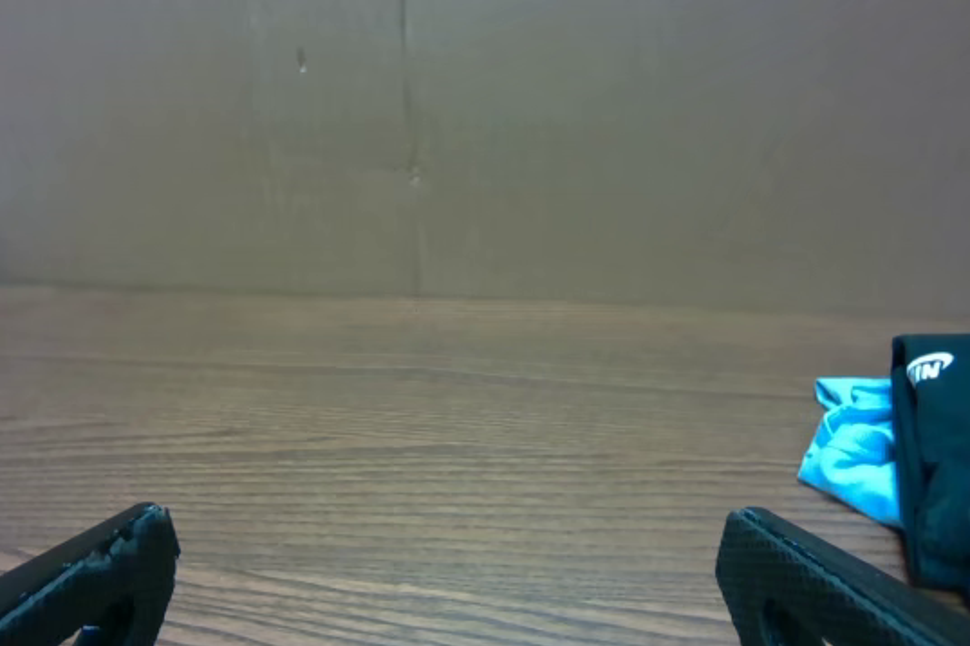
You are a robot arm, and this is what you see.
* **the white logo left/right of gripper:** right
* **the white logo forward distance from tips along the gripper's axis (m):** 0.24
